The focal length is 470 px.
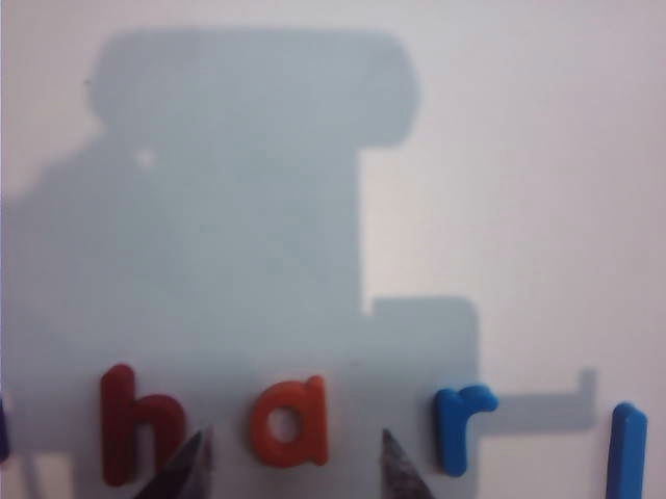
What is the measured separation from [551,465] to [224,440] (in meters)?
0.095

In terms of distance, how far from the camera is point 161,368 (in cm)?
12.9

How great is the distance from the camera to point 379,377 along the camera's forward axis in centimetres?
13.3

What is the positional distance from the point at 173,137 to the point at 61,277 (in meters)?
0.047

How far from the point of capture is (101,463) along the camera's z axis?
0.131 m

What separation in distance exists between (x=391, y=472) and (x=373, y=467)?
5.8cm

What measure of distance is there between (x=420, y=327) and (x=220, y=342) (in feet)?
0.182

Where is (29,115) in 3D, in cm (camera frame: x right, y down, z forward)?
(-7.8, -3.3, 12.0)

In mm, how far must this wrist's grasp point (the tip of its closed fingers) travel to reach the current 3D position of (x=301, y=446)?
36

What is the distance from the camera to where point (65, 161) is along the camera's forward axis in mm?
122

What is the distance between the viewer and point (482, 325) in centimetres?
13.3

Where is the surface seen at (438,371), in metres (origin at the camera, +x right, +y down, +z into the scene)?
(0.028, 0.035, 0.134)

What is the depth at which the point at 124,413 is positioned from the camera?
0.126 m

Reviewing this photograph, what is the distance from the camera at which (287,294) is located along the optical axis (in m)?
0.129

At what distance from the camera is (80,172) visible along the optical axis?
0.122 meters

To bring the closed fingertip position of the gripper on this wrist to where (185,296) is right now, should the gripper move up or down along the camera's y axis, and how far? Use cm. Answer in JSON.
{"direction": "up", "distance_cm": 2.4}

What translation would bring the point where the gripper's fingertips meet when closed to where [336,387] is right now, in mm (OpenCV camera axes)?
(8, 2, 37)

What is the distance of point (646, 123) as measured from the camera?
13.0 centimetres

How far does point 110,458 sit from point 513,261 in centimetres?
12.1

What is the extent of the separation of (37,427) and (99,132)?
8.1 cm

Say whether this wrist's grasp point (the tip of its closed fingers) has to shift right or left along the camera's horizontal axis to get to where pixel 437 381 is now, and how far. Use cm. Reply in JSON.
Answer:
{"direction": "right", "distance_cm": 3.7}

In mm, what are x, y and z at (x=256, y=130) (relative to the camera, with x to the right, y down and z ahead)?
(-22, -31, 124)
